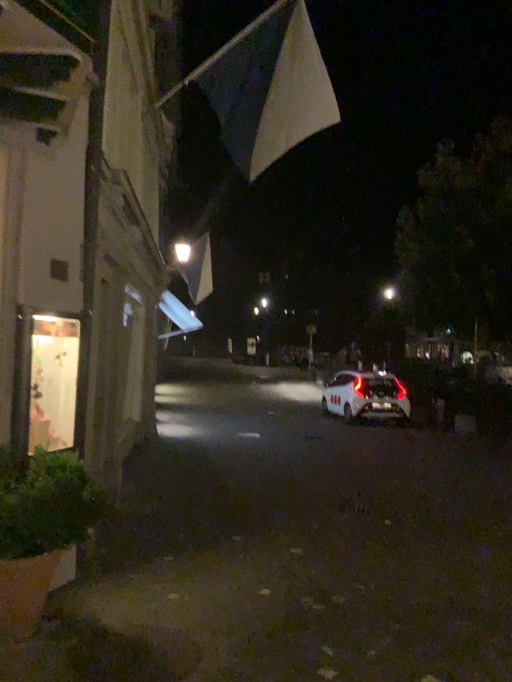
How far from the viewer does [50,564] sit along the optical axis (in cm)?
325

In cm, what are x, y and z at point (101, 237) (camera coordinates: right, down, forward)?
(-125, -79, 466)

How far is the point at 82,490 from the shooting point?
3.24 metres

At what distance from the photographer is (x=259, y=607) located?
3.84m

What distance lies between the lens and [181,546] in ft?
16.2

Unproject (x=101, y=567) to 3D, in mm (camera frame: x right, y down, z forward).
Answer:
(-1193, 1818, 4445)

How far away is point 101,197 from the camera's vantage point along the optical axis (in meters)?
4.49

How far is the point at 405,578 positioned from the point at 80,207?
3722 mm

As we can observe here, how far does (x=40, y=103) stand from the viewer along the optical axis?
3.27 meters

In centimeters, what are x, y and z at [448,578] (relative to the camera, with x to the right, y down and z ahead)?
(150, 191, 446)

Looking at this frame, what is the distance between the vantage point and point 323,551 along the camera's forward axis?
4.95 metres

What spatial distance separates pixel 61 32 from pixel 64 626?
10.7 ft

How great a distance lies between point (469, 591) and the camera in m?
4.22

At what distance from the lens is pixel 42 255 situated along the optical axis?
3.83 metres

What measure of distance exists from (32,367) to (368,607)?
280cm

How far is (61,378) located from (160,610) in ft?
5.66
